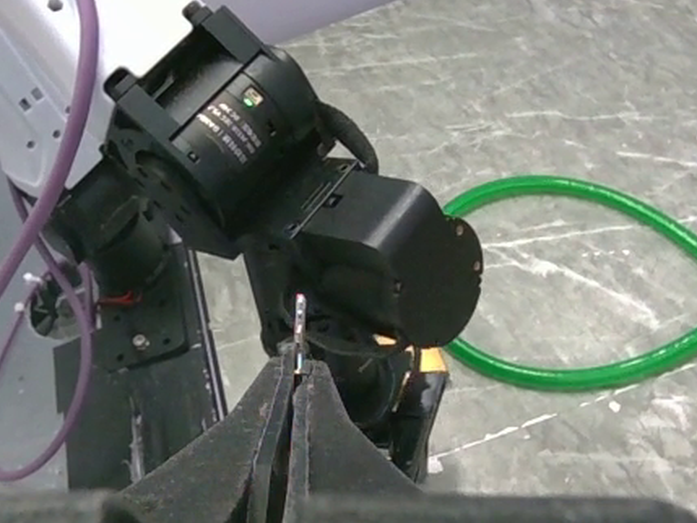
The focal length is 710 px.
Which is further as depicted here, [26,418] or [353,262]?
[26,418]

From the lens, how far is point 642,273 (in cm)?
52.3

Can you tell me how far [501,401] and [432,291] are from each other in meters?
0.231

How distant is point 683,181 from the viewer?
0.565m

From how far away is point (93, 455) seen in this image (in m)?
0.516

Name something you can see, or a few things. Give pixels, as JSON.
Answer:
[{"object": "key", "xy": [298, 317]}]

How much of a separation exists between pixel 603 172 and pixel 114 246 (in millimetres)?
399

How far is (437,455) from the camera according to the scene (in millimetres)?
471

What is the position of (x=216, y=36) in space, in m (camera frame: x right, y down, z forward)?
(-0.054, -0.091, 0.286)

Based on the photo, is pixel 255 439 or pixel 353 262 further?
pixel 353 262

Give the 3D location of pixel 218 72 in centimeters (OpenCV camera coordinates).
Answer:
(-5.3, -7.6, 28.5)

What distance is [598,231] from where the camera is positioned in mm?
553

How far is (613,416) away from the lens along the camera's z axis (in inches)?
18.28

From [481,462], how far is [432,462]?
0.032 meters

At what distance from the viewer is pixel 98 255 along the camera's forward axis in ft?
1.816

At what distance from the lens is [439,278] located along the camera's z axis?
28.4 centimetres

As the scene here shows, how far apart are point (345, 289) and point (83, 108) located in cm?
12.8

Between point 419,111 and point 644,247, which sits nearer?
point 644,247
